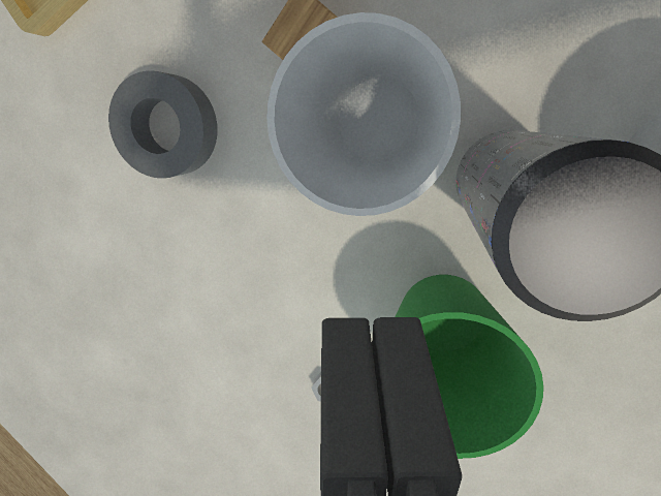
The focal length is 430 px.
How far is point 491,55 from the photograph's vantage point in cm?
22.9

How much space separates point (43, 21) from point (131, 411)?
11.10 inches

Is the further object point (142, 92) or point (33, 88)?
point (33, 88)

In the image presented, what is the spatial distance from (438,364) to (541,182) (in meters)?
0.173

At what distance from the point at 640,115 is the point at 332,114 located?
0.526 ft

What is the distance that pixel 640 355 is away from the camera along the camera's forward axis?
0.848 feet

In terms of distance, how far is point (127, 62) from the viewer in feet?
0.878

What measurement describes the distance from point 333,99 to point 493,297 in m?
0.151

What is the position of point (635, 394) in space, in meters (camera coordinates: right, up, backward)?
(0.188, -0.090, -0.265)

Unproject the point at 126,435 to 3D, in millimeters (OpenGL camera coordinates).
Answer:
(-168, -154, -356)

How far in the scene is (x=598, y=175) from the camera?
0.114 m

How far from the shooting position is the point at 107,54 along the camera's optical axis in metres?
0.268

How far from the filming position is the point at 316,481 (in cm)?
33.1

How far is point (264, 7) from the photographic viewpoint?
0.244 meters

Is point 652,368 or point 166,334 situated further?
point 166,334

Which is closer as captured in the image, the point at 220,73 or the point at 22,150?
the point at 220,73

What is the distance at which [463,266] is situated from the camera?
26.3cm
